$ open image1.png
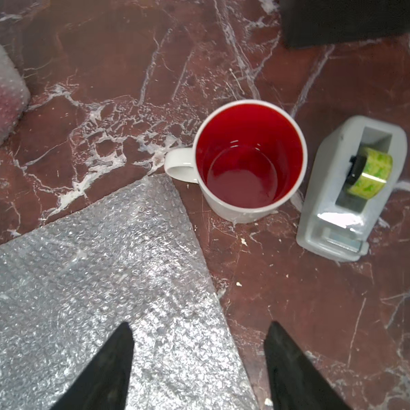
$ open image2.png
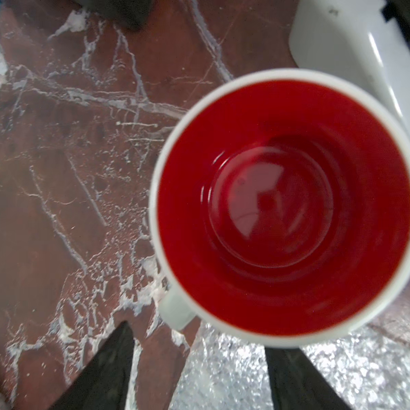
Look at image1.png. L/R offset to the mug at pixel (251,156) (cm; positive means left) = -5.6
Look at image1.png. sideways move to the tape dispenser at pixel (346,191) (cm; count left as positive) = -12.9
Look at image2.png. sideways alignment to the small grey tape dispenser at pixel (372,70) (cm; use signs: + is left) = -7.7
